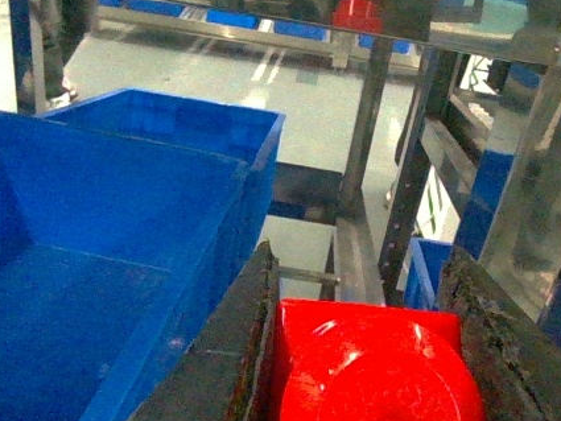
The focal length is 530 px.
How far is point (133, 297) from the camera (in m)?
0.601
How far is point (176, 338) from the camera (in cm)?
37.4
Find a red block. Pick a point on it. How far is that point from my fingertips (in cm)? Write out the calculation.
Where the fingertips would meet: pixel (358, 259), depth ≈ 10.1 cm
Red block: pixel (371, 374), depth ≈ 7.0 cm
Forward = object depth - fingertip depth = 7.0 - 10.1 = -3.1 cm
Right of the fingertips ≈ -0.1 cm
Down from the fingertips ≈ 0.8 cm
Straight-line distance = √(forward² + right² + down²) = √((-3.1)² + (-0.1)² + 0.8²) = 3.2 cm
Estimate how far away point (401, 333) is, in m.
0.077
